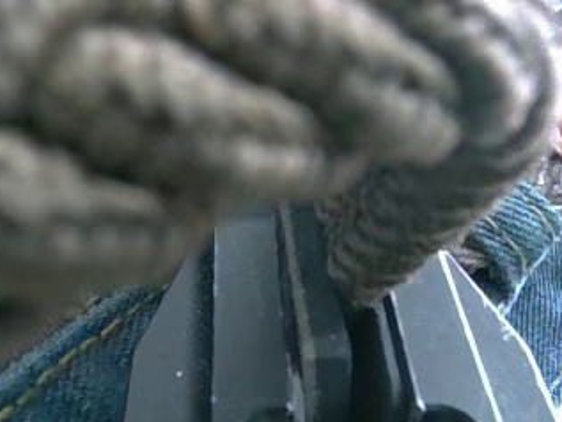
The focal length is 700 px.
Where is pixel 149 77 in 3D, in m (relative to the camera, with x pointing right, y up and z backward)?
(-0.008, 0.008, -0.041)

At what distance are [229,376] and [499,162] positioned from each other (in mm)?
28

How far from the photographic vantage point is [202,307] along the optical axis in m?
0.067

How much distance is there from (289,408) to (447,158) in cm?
2.4

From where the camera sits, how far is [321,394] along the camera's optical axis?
62 mm

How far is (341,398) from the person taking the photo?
6.3 centimetres

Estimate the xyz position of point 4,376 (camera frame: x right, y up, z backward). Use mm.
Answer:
(-33, -20, -82)

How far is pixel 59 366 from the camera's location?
0.084 metres

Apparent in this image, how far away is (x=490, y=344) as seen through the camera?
65mm

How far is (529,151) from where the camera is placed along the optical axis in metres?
0.051

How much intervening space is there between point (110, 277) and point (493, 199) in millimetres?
29

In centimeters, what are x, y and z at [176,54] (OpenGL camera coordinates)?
(-0.6, 1.0, -4.2)

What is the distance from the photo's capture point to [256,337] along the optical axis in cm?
6.2

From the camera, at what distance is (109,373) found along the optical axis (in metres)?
0.085

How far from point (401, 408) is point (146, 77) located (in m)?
0.036

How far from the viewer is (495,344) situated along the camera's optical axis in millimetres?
65

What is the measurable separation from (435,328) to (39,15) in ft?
0.142
